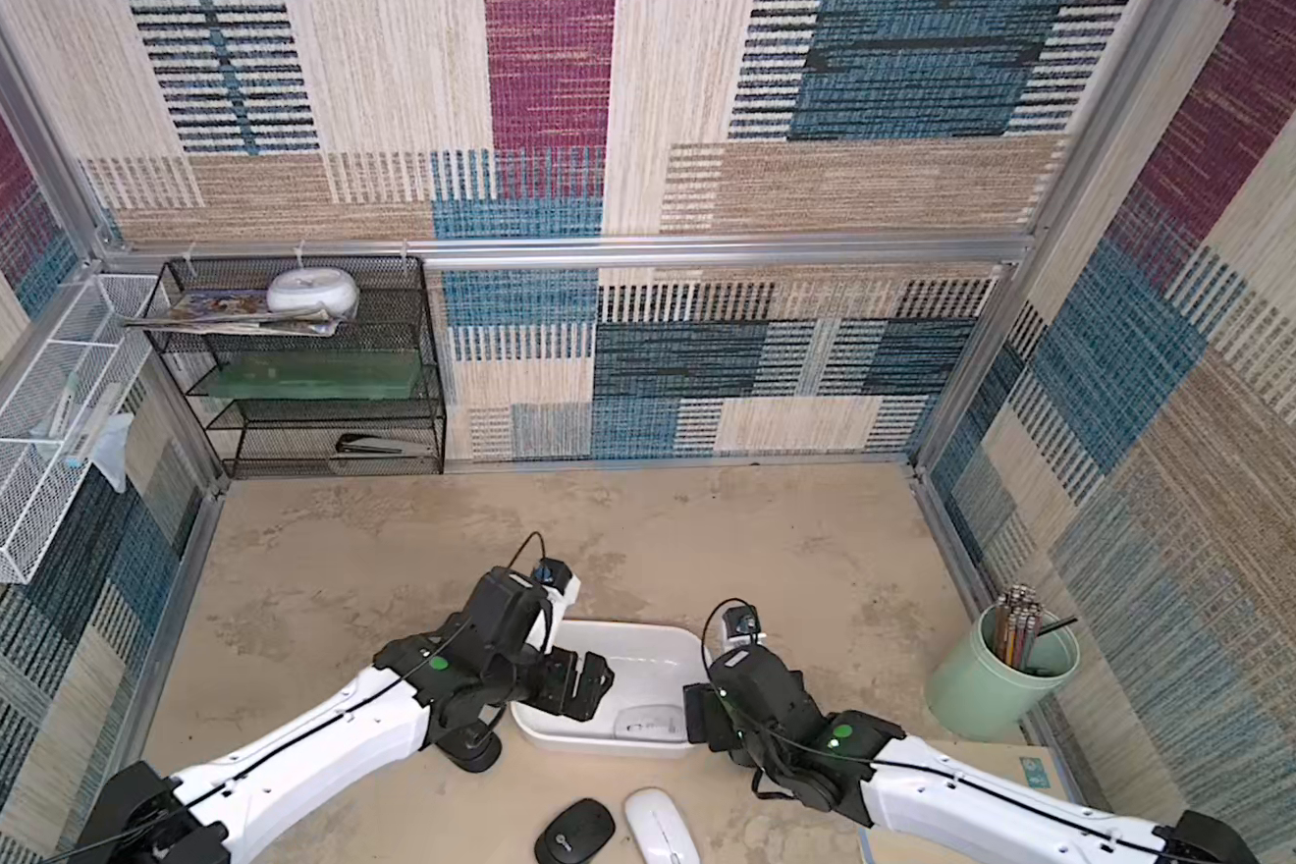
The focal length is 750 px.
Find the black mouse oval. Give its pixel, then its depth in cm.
(571, 837), 82.7 cm
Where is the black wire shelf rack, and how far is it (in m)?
(308, 358), 1.093 m
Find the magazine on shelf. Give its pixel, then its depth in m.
(233, 308), 0.936 m
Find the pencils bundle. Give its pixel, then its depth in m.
(1019, 621), 0.830 m
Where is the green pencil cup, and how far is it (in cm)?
(993, 682), 83.0 cm
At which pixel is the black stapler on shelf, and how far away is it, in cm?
(348, 440), 112.7 cm
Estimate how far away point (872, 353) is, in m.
1.121
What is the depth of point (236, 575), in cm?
110.7
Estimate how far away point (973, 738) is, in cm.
92.8
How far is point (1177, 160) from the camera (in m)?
0.764
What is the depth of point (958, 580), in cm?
110.2
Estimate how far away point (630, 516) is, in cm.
116.5
